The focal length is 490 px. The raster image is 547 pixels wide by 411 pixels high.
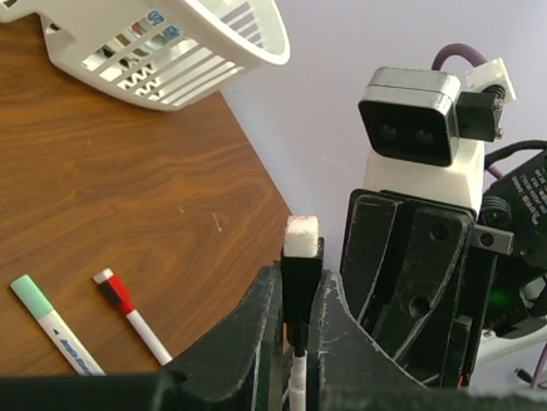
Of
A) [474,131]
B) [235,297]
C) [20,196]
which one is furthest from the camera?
[235,297]

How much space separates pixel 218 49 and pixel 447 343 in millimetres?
379

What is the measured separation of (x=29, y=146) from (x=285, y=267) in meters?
0.353

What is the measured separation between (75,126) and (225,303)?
233 mm

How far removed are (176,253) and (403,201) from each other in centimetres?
33.6

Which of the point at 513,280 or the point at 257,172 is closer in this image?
the point at 513,280

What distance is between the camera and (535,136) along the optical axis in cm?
69.2

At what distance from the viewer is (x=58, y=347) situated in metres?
0.354

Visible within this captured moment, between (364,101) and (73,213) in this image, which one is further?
(73,213)

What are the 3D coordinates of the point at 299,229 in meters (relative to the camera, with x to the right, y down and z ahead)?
(0.008, 0.007, 0.141)

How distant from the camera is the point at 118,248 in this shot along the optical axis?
450mm

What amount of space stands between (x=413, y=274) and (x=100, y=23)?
1.236ft

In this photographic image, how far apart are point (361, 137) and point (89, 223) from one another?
498 mm

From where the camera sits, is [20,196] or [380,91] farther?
[20,196]

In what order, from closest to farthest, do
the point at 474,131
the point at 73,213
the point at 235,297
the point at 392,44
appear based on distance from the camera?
the point at 474,131 → the point at 73,213 → the point at 235,297 → the point at 392,44

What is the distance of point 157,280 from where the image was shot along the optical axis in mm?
471

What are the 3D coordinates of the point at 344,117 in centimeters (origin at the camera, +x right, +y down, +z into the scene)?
(11.9, -14.7, 81.2)

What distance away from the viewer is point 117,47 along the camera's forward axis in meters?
0.545

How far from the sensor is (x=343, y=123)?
815 mm

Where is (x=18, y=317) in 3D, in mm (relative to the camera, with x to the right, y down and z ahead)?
(-168, 74, 343)

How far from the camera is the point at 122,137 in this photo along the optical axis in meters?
0.534

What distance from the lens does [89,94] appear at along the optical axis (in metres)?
0.522

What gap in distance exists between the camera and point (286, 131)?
85.4 cm
